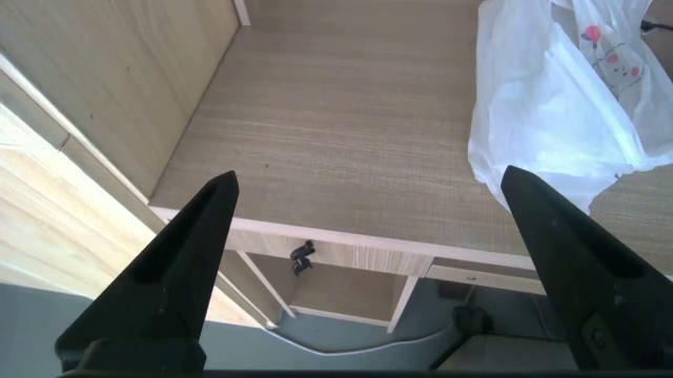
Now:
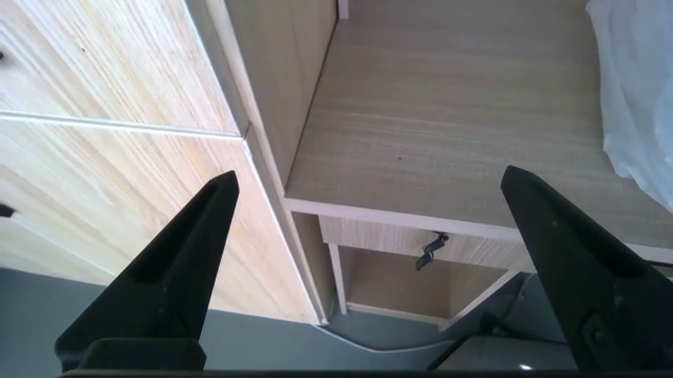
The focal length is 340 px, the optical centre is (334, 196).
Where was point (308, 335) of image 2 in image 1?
[261, 339]
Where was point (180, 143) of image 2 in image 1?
[7, 154]
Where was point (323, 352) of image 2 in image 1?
[271, 355]
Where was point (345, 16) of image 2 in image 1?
[246, 22]
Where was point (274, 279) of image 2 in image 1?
hidden
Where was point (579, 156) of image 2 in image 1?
[446, 161]
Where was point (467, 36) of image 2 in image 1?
[364, 41]
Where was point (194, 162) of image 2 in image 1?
[33, 173]
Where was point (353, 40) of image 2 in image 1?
[251, 47]
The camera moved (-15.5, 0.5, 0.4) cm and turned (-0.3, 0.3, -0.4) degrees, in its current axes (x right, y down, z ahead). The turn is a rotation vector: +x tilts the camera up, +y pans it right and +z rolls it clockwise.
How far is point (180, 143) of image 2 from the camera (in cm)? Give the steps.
Match in image 1: (7, 154)
Lens distortion: small
Corrected for the turn = (7, 154) rotated by (0.3, -0.3, 0.4) degrees = (4, 150)
Shift in x = 4 - 180 = -176 px
Pixels from centre = 4 - 334 = -330 px
Depth = (focal length · move right - pixels from centre · move ahead) / shift = (340 · (-15.5) - (-330) · 0.4) / (-176) = (-5270 - (-132)) / (-176) = -5138 / (-176) = 29.2 cm
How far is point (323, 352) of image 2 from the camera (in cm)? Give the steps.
Match in image 1: (271, 355)
Lens distortion: small
Corrected for the turn = (271, 355) rotated by (0.3, -0.3, 0.4) degrees = (268, 353)
Shift in x = 268 - 323 = -55 px
Pixels from centre = 268 - 334 = -66 px
Depth = (focal length · move right - pixels from centre · move ahead) / shift = (340 · (-15.5) - (-66) · 0.4) / (-55) = (-5270 - (-26.4)) / (-55) = -5243.6 / (-55) = 95.3 cm
